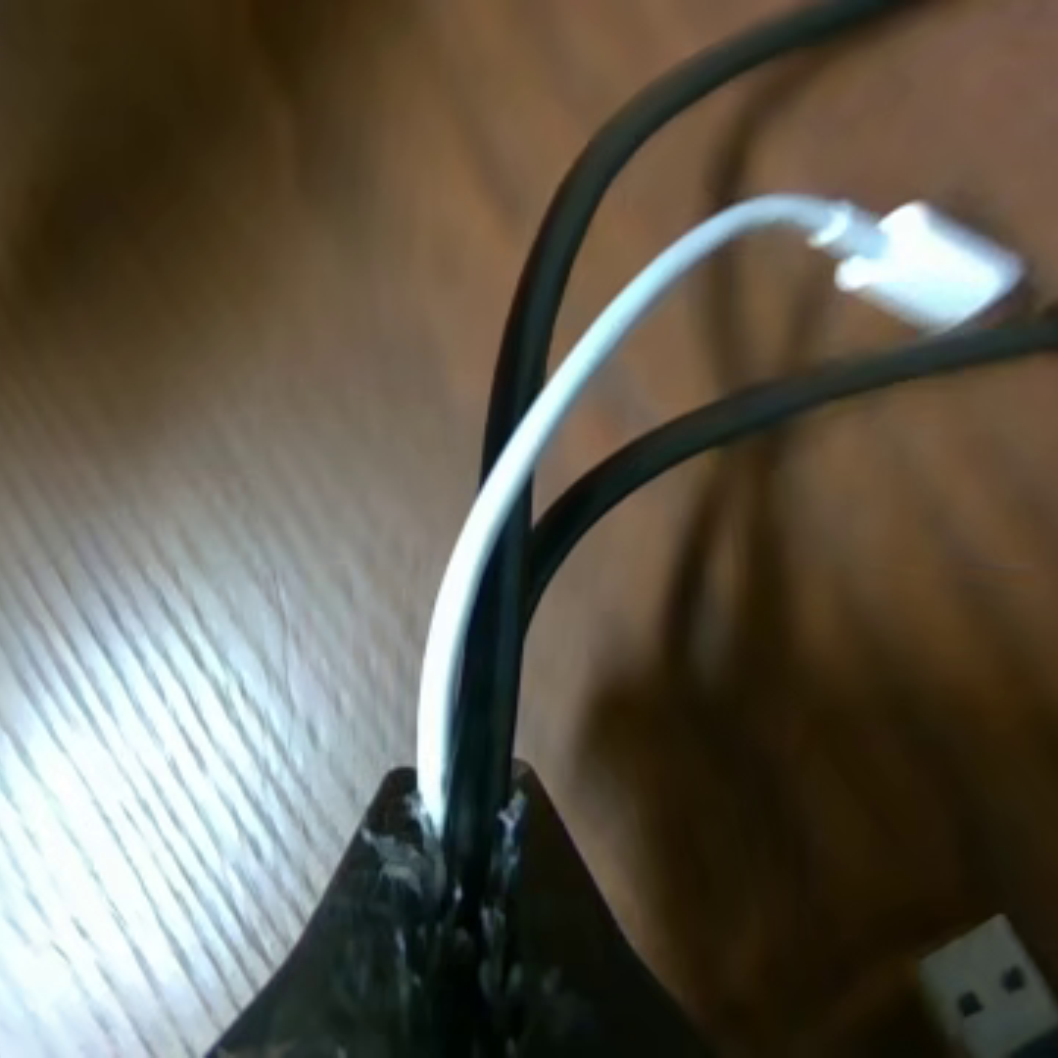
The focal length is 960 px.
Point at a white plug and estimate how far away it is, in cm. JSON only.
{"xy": [933, 274], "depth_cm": 11.7}
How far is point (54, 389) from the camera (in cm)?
14.7
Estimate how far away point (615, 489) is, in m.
0.115
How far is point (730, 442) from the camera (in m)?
0.120
